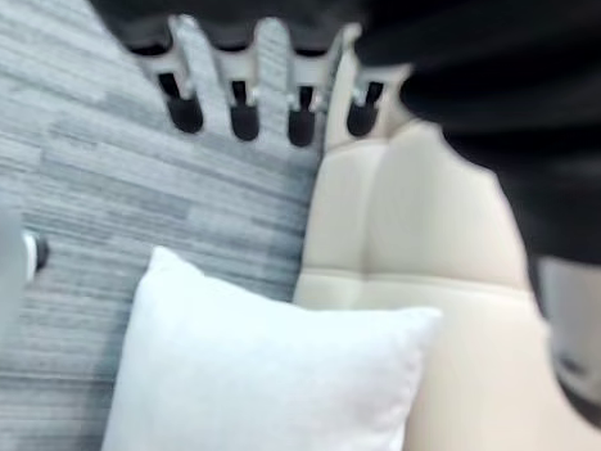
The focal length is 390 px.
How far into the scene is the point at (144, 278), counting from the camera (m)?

0.537 metres.

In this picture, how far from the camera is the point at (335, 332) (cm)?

36.2 centimetres.

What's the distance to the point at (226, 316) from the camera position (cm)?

43.0 centimetres.

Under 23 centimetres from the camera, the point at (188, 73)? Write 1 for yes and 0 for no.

1

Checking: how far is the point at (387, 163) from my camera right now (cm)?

53.8 centimetres.

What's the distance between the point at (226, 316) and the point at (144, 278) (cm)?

17.4 centimetres.

